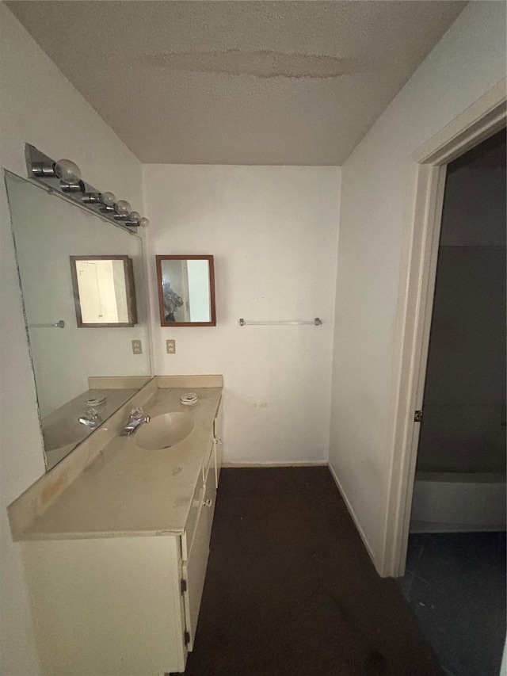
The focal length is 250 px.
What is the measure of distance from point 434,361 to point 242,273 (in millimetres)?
1677

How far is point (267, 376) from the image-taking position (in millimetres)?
2088

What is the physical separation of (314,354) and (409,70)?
64.0 inches

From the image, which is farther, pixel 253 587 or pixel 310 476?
pixel 310 476

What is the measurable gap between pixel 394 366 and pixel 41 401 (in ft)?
4.92

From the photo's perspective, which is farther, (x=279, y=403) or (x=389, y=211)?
(x=279, y=403)

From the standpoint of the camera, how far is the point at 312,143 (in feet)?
5.10

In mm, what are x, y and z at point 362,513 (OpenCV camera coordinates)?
(692, 1112, 1578)

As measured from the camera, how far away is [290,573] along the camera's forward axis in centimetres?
138

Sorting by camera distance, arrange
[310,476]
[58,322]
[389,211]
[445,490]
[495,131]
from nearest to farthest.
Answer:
[495,131], [58,322], [389,211], [445,490], [310,476]

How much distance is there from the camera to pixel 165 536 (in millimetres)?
818

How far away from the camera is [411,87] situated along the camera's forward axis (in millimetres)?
1051

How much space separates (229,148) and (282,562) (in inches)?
100

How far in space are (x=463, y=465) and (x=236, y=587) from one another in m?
1.73

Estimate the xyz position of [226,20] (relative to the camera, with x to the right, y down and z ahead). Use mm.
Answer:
(-88, -1050, 821)

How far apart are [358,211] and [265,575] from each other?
2.22 meters

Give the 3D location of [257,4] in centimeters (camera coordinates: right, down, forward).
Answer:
(1, -104, 78)

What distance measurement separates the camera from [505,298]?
1.88 m

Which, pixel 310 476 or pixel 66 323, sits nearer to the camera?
pixel 66 323

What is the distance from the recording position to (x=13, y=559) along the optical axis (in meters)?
0.81

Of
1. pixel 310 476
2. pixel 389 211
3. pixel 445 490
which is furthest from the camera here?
pixel 310 476

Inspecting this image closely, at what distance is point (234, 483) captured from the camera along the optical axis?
6.61ft

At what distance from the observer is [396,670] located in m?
1.03
